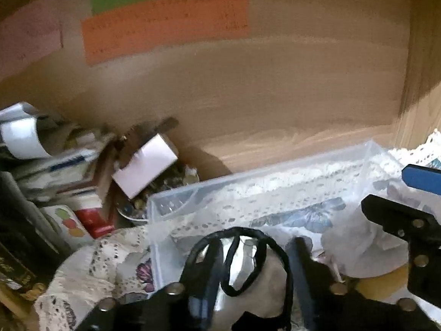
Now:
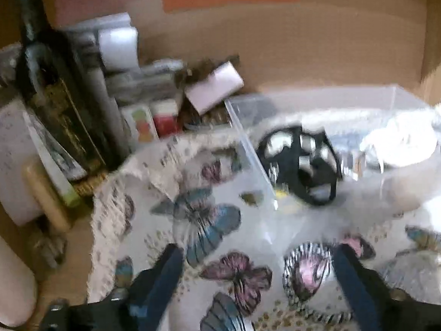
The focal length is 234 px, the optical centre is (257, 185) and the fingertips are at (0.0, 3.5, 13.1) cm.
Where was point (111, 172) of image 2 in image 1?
[45, 284]
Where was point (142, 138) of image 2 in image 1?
[73, 233]
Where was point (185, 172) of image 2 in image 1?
[118, 277]
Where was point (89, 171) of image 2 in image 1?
[22, 285]
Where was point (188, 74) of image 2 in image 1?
[121, 139]
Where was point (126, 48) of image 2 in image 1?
[29, 140]
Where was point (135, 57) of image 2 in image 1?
[42, 148]
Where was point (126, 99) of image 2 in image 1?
[44, 199]
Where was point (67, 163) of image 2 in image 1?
[1, 277]
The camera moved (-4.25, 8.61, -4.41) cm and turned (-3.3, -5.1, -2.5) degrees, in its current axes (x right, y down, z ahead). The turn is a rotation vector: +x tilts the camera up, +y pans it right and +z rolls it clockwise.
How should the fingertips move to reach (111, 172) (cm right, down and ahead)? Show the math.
Same point in image 1: (45, 284)
Lens distortion: too large to triangulate
Depth by eye ≈ 19.9 cm
Right of the camera ≈ -14.5 cm
Down from the camera ≈ -1.3 cm
Offset = (right, down, depth) - fingertips = (-14.5, -1.3, 19.9) - (0.0, 3.5, 13.1) = (-14.5, -4.8, 6.8) cm
Between the fingers? no
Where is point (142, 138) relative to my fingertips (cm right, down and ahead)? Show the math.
Same point in image 1: (73, 233)
Lens distortion: too large to triangulate
Depth by eye ≈ 24.7 cm
Right of the camera ≈ -13.5 cm
Down from the camera ≈ -5.5 cm
Offset = (right, down, depth) - fingertips = (-13.5, -5.5, 24.7) - (0.0, 3.5, 13.1) = (-13.5, -9.0, 11.6) cm
Between the fingers? no
